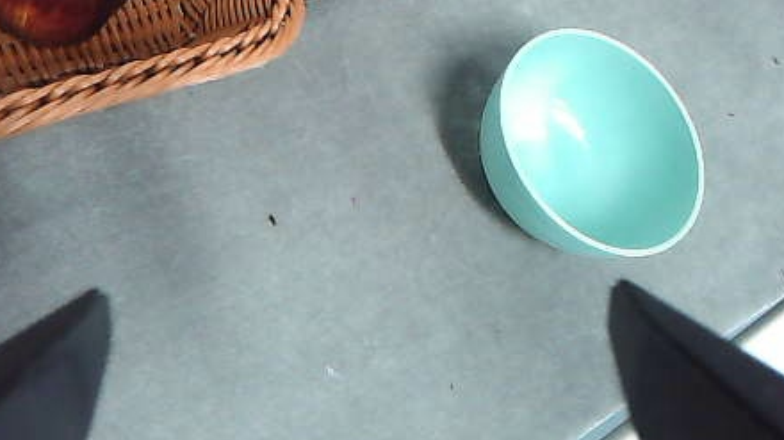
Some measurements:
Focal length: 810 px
In a right-to-left scan of the image, is the teal bowl near x=592, y=141 met before or after the midpoint?
Options: before | after
=> before
To slide the teal bowl near x=592, y=141 away from the centre of the photo, which side of it should you push on, left or right?
Options: left | right
=> left
